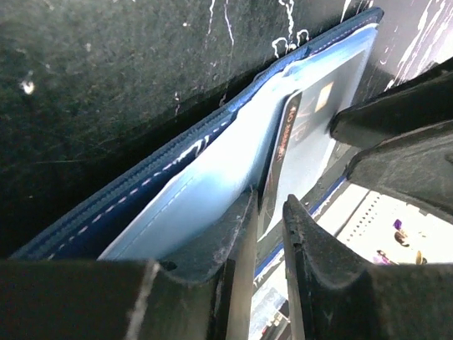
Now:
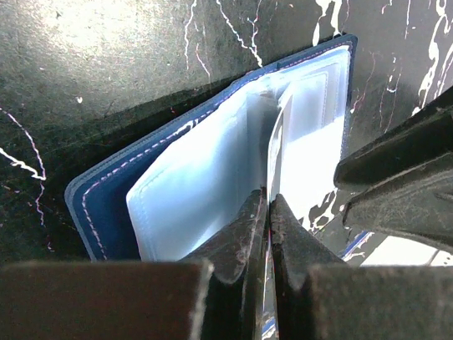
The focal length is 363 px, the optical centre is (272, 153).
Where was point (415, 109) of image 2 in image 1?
[390, 82]
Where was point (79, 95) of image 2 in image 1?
[31, 79]
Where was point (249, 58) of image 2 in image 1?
[282, 20]
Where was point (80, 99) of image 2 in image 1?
[32, 87]
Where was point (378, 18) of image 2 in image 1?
out of view
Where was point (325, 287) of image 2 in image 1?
on the gripper
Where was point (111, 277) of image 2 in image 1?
on the gripper
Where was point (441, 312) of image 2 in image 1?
on the gripper
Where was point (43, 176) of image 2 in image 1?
out of view
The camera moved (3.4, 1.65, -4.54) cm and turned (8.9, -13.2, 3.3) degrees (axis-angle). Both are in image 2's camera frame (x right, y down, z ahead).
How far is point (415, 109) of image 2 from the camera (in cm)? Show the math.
Match in image 1: (390, 82)
Lens distortion: small
Without the rotation = (390, 82) rotated by (-8.9, 13.2, -3.3) degrees = (485, 125)
Parallax in x = 485 - 415 = 70 px
Pixels from centre = 485 - 272 = 213 px
Depth = (focal length × move right - pixels from centre × move ahead) / parallax = (363 × 3.4 - 213 × (-4.54)) / 70 = (1234.2 - (-967.02)) / 70 = 2201.22 / 70 = 31.4 cm
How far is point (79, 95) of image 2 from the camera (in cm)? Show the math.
Match in image 1: (31, 79)
Lens distortion: small
Without the rotation = (31, 79) rotated by (-8.9, 13.2, -3.3) degrees = (138, 151)
Parallax in x = 138 - 79 = 59 px
Pixels from centre = 138 - 272 = -134 px
Depth = (focal length × move right - pixels from centre × move ahead) / parallax = (363 × 3.4 - (-134) × (-4.54)) / 59 = (1234.2 - 608.36) / 59 = 625.84 / 59 = 10.6 cm
